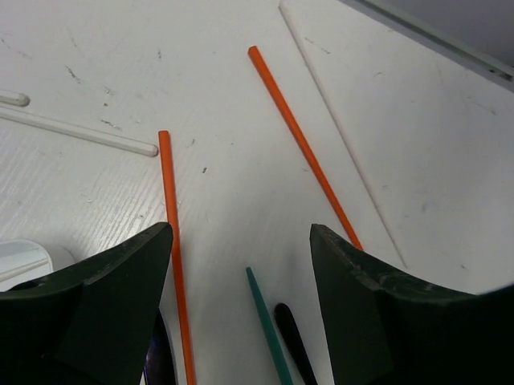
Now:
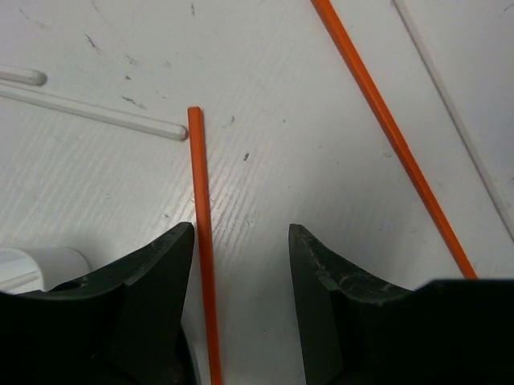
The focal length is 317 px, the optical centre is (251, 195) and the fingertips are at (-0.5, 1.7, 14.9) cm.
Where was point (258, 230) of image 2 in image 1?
[215, 226]
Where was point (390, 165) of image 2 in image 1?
[308, 177]
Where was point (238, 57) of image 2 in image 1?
[197, 94]
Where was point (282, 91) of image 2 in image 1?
[230, 122]
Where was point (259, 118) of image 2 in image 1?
[213, 141]
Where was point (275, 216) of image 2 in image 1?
[228, 215]
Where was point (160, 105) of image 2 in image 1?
[133, 128]
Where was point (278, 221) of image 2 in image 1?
[230, 220]
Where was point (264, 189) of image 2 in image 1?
[219, 195]
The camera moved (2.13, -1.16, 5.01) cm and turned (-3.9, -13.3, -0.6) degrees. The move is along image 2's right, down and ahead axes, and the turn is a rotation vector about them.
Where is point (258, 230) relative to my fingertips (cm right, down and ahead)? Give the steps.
In image 1: (215, 226)
Lens distortion: small
Corrected for the turn = (215, 226) rotated by (3.9, 13.3, 0.6) degrees = (289, 204)
Shift in x = 289 - 258 = 31 px
Pixels from centre = 289 - 251 = 38 px
Depth = (focal length × move right - pixels from centre × move ahead) / shift = (317 × 2.13 - 38 × 5.01) / 31 = (675.21 - 190.38) / 31 = 484.83 / 31 = 15.6 cm
Right of the camera = (x - centre x) × depth / focal length = (258 - 251) × 15.6 / 317 = 0.3 cm
Down from the camera = (y - centre y) × depth / focal length = (230 - 195) × 15.6 / 317 = 1.7 cm
Offset = (right, down, depth) - fingertips = (0.3, 1.7, 15.6) - (-0.5, 1.7, 14.9) = (0.8, 0.0, 0.7) cm
Between the fingers? yes
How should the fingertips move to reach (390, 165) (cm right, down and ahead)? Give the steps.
In image 1: (308, 177)
Lens distortion: small, but the parallax is too slight for a reliable depth
Depth ≈ 16.2 cm
Right of the camera = (x - centre x) × depth / focal length = (390 - 251) × 16.2 / 317 = 7.1 cm
Down from the camera = (y - centre y) × depth / focal length = (165 - 195) × 16.2 / 317 = -1.5 cm
Offset = (right, down, depth) - fingertips = (7.1, -1.5, 16.2) - (-0.5, 1.7, 14.9) = (7.6, -3.2, 1.3) cm
Between the fingers? no
